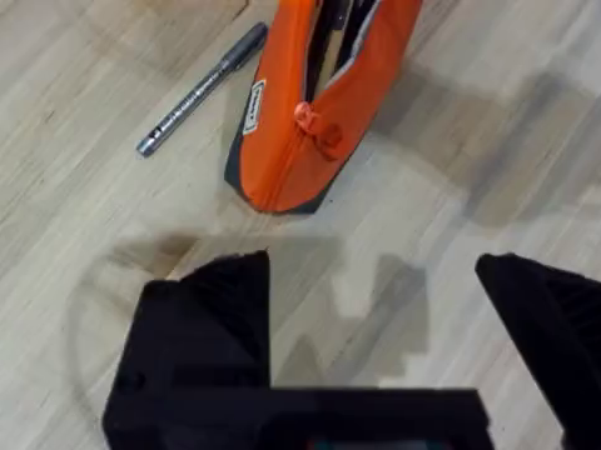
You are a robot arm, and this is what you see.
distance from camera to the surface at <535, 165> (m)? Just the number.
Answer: 0.396
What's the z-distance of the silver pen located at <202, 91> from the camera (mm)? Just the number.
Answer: 352
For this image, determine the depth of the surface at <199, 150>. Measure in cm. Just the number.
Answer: 35.0
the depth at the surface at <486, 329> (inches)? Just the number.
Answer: 14.6
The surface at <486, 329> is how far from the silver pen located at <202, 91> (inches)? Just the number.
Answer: 11.5
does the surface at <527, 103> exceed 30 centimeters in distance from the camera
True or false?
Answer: true
